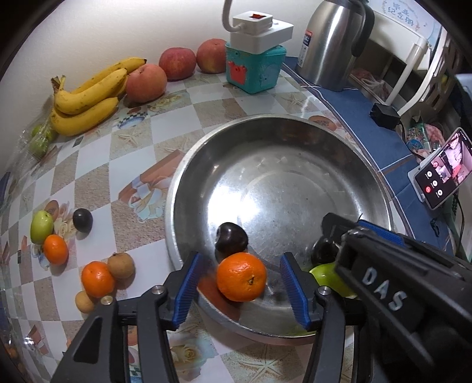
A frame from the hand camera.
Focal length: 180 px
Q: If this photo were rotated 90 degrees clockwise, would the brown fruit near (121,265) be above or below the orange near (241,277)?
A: Above
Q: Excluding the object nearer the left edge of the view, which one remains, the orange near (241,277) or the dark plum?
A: The orange
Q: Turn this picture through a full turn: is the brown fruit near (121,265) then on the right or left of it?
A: Left
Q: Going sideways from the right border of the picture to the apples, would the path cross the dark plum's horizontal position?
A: No
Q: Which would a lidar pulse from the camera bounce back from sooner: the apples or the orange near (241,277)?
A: The orange
